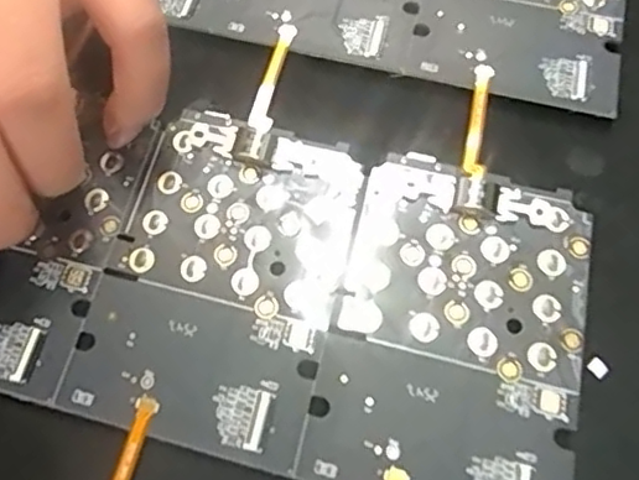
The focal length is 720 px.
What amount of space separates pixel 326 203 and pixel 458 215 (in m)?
0.032

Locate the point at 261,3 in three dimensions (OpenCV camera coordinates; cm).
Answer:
(-1.7, -7.0, 20.4)

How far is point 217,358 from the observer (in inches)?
6.68

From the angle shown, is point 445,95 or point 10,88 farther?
point 445,95

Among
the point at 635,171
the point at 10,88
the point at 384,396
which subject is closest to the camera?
the point at 10,88

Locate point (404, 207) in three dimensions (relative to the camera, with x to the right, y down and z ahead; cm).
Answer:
(2.1, -0.9, 18.1)

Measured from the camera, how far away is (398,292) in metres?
0.175

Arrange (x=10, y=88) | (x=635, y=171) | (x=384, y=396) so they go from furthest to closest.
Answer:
(x=635, y=171), (x=384, y=396), (x=10, y=88)

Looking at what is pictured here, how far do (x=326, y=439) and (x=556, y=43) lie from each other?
0.122 m

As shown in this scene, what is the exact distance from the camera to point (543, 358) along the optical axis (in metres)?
0.169

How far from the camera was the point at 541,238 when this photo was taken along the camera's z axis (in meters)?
0.178

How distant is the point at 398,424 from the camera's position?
165 millimetres

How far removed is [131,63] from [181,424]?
81mm

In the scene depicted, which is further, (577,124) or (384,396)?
(577,124)

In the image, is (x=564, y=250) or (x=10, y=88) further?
(x=564, y=250)

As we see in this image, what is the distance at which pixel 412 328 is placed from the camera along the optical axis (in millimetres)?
172

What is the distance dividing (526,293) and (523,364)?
16 mm

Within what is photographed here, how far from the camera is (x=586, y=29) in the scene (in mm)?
201

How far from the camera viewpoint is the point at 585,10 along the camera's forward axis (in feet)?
0.663

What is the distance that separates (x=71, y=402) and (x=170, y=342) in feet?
0.083

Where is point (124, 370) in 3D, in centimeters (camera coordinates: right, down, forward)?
(-4.5, 2.9, 16.9)

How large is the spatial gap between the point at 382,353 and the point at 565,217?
0.056m

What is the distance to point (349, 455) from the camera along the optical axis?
0.535ft
